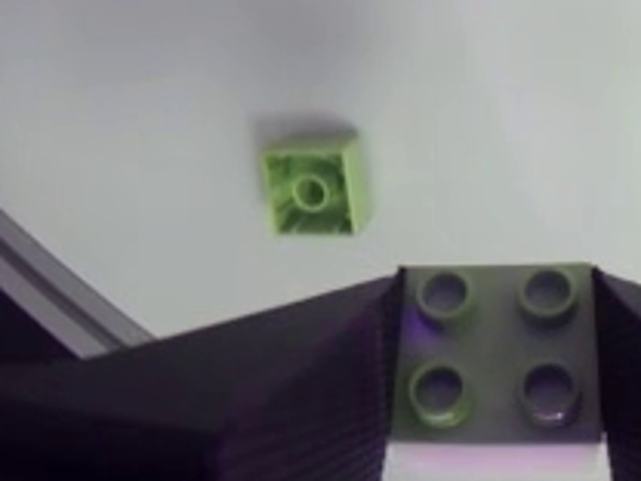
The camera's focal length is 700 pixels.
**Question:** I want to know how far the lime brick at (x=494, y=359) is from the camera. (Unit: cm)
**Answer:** Close to 9.9 cm.

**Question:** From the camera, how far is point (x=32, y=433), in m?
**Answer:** I'd estimate 0.047 m.

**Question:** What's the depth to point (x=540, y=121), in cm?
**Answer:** About 22.4 cm.

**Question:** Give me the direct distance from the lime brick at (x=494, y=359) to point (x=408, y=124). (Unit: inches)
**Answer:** That's roughly 6.0 in.

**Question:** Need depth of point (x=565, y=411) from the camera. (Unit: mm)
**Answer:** Its depth is about 92 mm.

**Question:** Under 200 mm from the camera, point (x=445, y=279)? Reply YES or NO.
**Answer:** YES.

